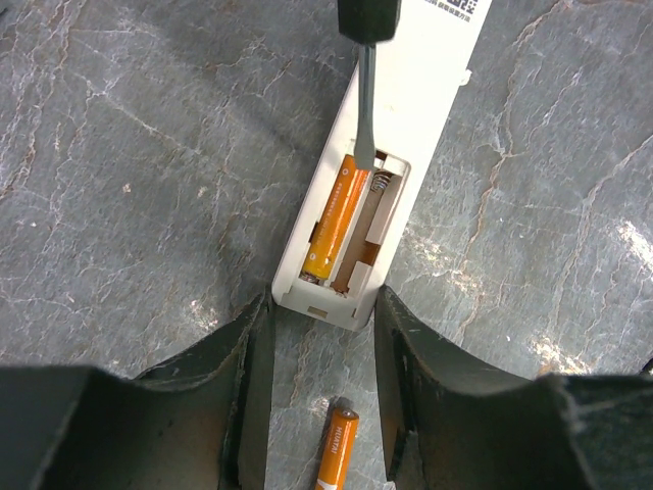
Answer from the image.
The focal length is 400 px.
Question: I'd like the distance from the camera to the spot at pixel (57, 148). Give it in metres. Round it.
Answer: 0.14 m

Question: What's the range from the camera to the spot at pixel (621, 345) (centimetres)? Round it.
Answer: 18 cm

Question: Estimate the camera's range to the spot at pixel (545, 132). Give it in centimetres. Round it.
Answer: 17 cm

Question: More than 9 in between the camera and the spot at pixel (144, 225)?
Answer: no

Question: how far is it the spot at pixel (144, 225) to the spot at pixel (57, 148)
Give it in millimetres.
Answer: 39 mm

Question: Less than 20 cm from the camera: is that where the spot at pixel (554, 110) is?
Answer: yes

